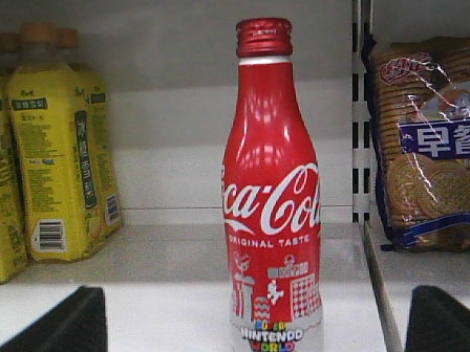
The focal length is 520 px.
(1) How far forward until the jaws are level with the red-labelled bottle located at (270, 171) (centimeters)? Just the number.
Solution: 13.6
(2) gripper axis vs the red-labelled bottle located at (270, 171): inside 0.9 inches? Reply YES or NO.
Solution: YES.
